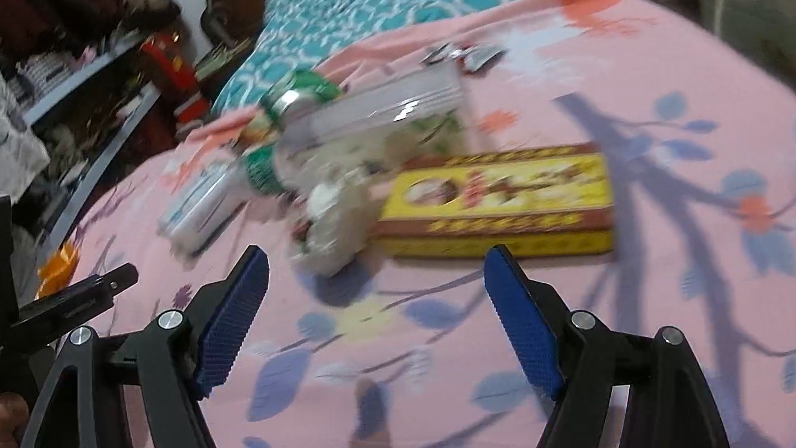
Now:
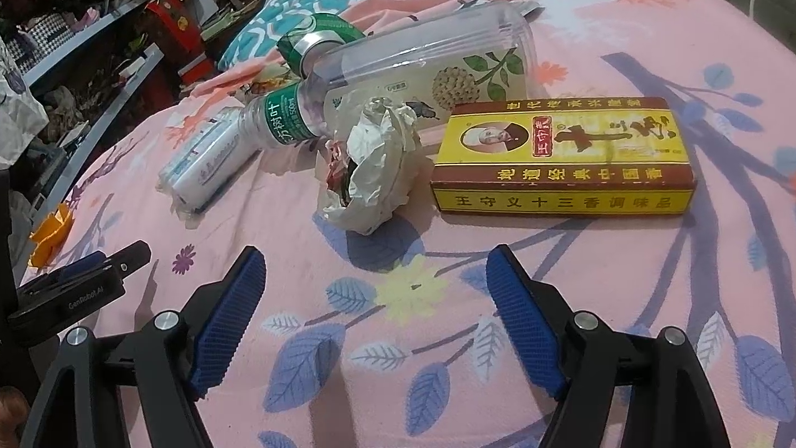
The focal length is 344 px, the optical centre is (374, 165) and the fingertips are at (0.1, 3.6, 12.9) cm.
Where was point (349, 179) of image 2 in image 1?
[308, 232]
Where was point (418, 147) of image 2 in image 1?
[369, 202]
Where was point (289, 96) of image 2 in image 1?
[267, 155]
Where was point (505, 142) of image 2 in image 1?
[443, 195]
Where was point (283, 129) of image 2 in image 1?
[263, 185]
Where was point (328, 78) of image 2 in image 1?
[299, 140]
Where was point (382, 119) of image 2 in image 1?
[335, 182]
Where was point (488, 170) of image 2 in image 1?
[424, 222]
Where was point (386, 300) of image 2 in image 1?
[344, 330]
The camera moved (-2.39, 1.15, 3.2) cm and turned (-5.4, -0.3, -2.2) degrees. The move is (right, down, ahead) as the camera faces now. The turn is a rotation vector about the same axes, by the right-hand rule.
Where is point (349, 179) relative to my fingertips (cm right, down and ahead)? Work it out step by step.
Same point in image 1: (308, 232)
Lens distortion: small
With the camera's turn undone = (308, 232) rotated by (5.4, 0.3, 2.2) degrees = (309, 196)
Disparity in x = 309 - 349 = -40 px
Pixels from centre = 309 - 374 = -65 px
Depth = (focal length × move right - pixels from centre × move ahead) / disparity = (344 × (-2.39) - (-65) × 3.2) / (-40) = (-822.16 - (-208)) / (-40) = -614.16 / (-40) = 15.4 cm
Right of the camera = (x - centre x) × depth / focal length = (349 - 374) × 15.4 / 344 = -1.1 cm
Down from the camera = (y - centre y) × depth / focal length = (179 - 165) × 15.4 / 344 = 0.6 cm
From the fingertips = (right, down, depth) - fingertips = (-1.1, 0.6, 15.4) - (0.1, 3.6, 12.9) = (-1.2, -3.0, 2.5) cm
Between the fingers? no
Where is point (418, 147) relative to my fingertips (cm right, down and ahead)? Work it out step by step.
Same point in image 1: (369, 202)
Lens distortion: small
With the camera's turn undone = (369, 202) rotated by (5.4, 0.3, 2.2) degrees = (370, 169)
Disparity in x = 370 - 418 = -48 px
Pixels from centre = 370 - 374 = -4 px
Depth = (focal length × move right - pixels from centre × move ahead) / disparity = (344 × (-2.39) - (-4) × 3.2) / (-48) = (-822.16 - (-12.8)) / (-48) = -809.36 / (-48) = 16.9 cm
Right of the camera = (x - centre x) × depth / focal length = (418 - 374) × 16.9 / 344 = 2.2 cm
Down from the camera = (y - centre y) × depth / focal length = (147 - 165) × 16.9 / 344 = -0.9 cm
From the fingertips = (right, down, depth) - fingertips = (2.2, -0.9, 16.9) - (0.1, 3.6, 12.9) = (2.1, -4.5, 4.0) cm
Between the fingers? no
